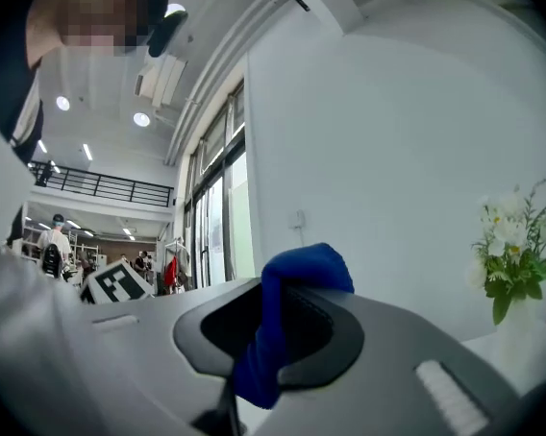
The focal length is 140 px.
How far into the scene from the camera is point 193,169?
162.20 inches

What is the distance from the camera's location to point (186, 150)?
420.6cm

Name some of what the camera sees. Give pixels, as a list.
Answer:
- blue cloth [301, 270]

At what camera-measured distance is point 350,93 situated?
53.2 cm

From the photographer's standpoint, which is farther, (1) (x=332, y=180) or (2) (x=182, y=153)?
(2) (x=182, y=153)

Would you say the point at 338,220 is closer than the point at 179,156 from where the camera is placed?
Yes

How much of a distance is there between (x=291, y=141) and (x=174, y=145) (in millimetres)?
5372

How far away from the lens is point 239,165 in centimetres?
188.9

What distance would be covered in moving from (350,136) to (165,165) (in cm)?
655.7

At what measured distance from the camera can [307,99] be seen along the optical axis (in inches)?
28.71

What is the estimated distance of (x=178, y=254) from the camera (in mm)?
2708

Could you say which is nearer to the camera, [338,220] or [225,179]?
[338,220]

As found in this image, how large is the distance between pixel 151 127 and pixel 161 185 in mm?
2122

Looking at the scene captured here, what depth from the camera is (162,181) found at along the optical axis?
15.332ft

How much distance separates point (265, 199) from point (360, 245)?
0.61 meters

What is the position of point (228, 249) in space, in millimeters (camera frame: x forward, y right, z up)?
(1758, -552, -391)

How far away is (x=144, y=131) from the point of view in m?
3.56

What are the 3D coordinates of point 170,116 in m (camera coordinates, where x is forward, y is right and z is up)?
(3.448, -3.261, 3.164)
